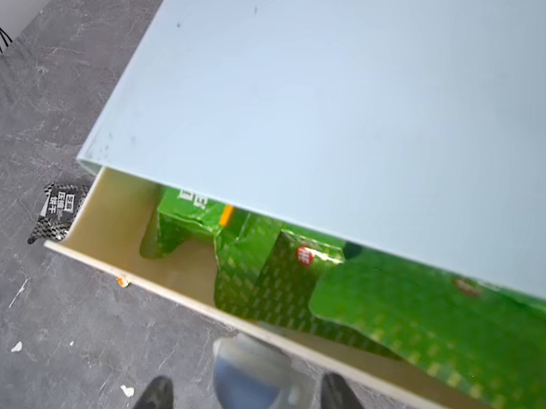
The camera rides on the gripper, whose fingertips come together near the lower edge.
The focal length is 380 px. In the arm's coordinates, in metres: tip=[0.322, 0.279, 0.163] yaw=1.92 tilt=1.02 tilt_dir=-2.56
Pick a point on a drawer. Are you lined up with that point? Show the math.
Drawer: pixel (100, 240)
Spot straight below the gripper: (249, 387)
Offset right in the picture ≈ -0.080 m
Offset up in the picture ≈ 0.053 m
Picture right, in the arm's axes = (cos(yaw), sin(yaw)) = (cos(1.92), sin(1.92)) = (-0.342, 0.940)
Picture up, in the arm's axes = (-sin(yaw), cos(yaw)) = (-0.940, -0.342)
Move = offset right * picture right + offset up * picture up = -0.080 * (-0.342, 0.940) + 0.053 * (-0.940, -0.342) = (-0.022, -0.093) m
Goal = tip + move = (0.322, 0.279) + (-0.022, -0.093) = (0.300, 0.186) m
Length of the move = sqrt((-0.022)^2 + (-0.093)^2) = 0.096 m
Lined up (within 0.02 m)? 0.096 >= 0.02, so no
